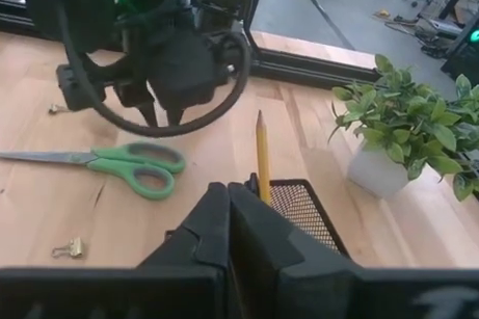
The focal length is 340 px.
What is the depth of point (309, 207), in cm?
24.3
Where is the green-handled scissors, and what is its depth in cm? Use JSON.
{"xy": [133, 161], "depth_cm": 36.4}
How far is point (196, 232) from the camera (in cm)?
7.1
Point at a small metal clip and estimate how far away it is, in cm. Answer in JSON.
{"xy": [74, 249], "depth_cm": 28.3}
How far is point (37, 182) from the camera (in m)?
0.326
